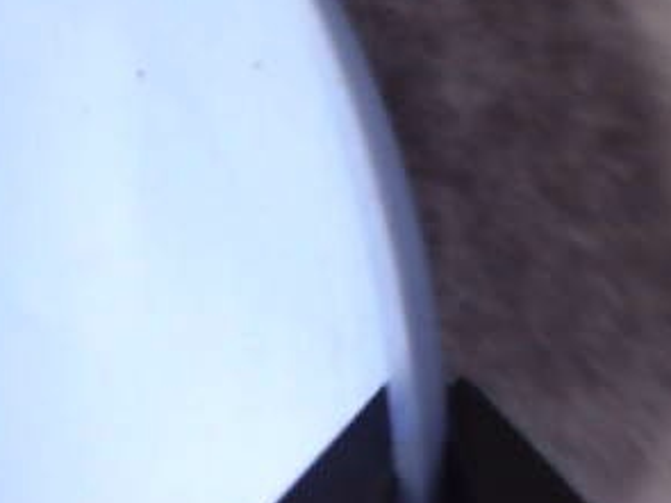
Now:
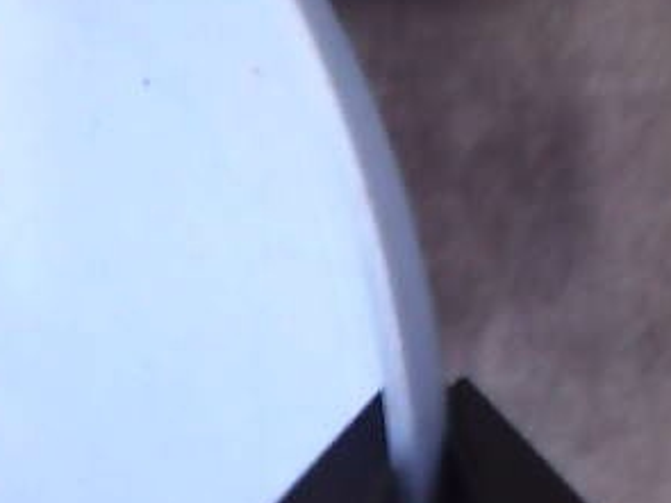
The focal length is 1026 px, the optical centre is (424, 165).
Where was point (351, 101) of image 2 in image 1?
moved
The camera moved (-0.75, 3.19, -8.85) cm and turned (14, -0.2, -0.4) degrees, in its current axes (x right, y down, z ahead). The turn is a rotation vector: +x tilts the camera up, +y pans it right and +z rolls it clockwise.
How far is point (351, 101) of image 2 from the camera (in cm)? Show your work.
Same point in image 1: it moved, so can't triangulate
Depth ≈ 9.5 cm
